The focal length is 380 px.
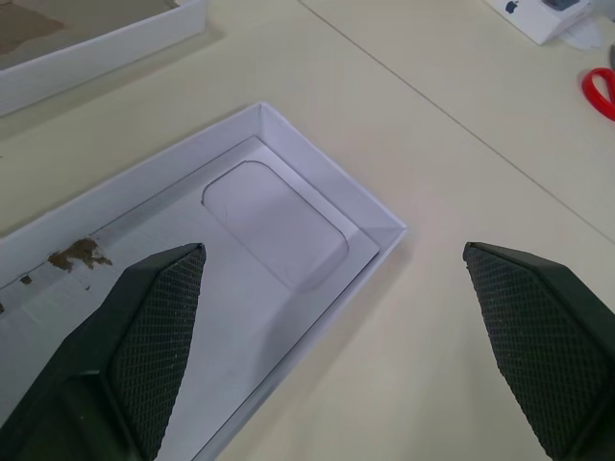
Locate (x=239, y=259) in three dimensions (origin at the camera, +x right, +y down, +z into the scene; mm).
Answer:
(-29, 14, 177)

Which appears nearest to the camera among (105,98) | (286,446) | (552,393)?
(552,393)

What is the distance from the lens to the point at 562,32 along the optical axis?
45.0cm

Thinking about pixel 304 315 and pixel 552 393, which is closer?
pixel 552 393

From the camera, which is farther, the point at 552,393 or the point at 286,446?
the point at 286,446

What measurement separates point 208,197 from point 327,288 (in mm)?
75

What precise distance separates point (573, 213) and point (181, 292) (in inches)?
11.51

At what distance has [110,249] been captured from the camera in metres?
0.164

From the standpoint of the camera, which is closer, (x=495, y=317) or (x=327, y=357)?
(x=495, y=317)

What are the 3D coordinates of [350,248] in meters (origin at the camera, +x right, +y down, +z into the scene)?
(0.025, 0.009, 0.198)

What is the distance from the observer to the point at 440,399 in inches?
6.52

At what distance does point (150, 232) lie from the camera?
0.567ft

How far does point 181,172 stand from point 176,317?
126 millimetres

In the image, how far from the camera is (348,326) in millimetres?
175

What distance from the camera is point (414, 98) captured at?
0.947 ft

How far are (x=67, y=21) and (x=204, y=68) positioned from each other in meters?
0.082

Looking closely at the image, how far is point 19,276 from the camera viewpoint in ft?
0.491

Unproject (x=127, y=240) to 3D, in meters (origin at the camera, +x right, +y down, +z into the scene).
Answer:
(-0.078, 0.005, 0.168)

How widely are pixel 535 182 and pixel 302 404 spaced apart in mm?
240

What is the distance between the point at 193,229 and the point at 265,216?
0.036m

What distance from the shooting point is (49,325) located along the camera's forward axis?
0.144 metres

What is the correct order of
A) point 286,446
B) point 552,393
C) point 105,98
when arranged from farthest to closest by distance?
point 105,98 > point 286,446 > point 552,393

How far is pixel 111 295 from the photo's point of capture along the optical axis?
2.69 inches
